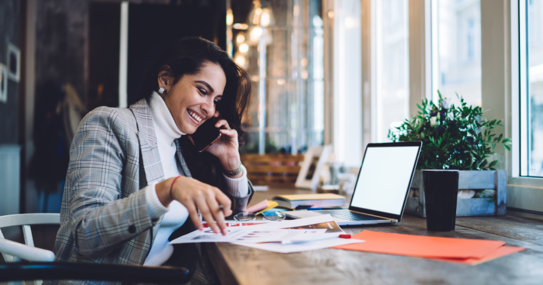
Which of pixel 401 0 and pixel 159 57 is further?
pixel 401 0

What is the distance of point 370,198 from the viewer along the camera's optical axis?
1.17m

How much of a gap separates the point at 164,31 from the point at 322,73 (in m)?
1.53

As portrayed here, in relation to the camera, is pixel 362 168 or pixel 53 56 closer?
pixel 362 168

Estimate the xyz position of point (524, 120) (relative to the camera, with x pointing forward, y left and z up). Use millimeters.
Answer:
(1159, -830, 71)

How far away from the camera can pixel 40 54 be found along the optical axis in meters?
3.18

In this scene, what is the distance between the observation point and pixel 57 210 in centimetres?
329

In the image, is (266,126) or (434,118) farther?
(266,126)

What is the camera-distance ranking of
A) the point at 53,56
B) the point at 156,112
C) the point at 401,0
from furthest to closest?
the point at 53,56 > the point at 401,0 > the point at 156,112

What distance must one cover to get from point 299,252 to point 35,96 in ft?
11.0

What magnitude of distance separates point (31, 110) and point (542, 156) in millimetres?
3627

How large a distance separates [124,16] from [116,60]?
42 cm

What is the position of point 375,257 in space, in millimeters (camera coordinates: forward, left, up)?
(642, -188, -208)

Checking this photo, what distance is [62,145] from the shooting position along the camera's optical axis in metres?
3.17

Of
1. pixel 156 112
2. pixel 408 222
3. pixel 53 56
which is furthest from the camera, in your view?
pixel 53 56

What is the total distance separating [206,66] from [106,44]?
235 cm

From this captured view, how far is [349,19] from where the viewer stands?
2678mm

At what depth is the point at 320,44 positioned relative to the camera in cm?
329

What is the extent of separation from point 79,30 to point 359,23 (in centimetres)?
245

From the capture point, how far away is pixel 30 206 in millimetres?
3232

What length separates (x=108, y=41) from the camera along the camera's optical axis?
10.5ft

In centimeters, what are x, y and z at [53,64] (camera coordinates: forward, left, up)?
(319, 196, 70)

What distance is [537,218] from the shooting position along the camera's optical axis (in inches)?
42.1
